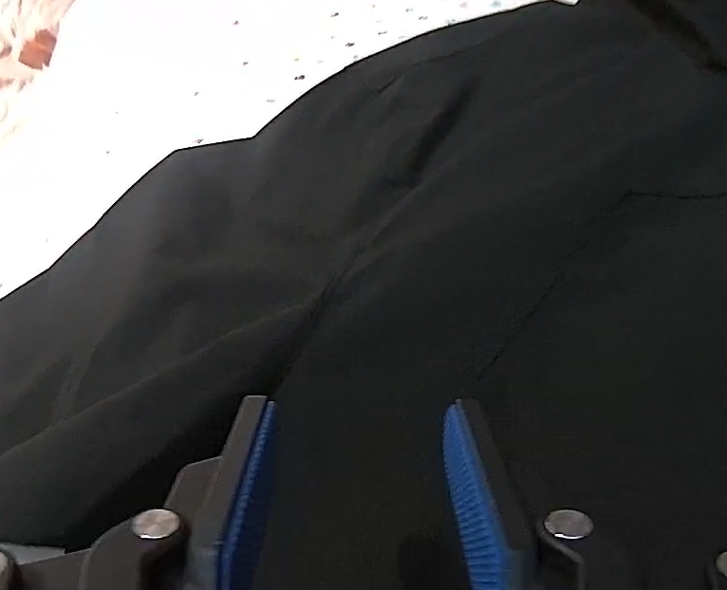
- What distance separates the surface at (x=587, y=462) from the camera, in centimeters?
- Around 17.6 centimeters.
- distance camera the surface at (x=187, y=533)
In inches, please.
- Roughly 3.3 inches.
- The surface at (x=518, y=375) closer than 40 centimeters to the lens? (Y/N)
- Y.
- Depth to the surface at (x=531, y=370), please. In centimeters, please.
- 20.1 centimeters, roughly.
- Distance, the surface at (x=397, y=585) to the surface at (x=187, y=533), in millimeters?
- approx 108 millimeters
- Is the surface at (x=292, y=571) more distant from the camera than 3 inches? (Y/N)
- Y.
